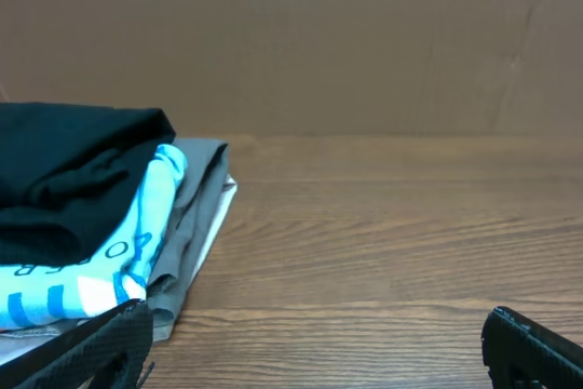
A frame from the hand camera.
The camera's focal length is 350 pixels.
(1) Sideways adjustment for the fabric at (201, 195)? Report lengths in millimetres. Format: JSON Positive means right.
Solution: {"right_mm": -126}
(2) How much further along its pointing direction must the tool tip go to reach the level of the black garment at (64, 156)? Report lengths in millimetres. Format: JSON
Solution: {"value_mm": 180}
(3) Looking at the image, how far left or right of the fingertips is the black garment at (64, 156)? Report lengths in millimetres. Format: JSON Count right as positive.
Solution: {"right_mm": -196}
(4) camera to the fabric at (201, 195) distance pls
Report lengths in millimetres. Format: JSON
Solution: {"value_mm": 370}
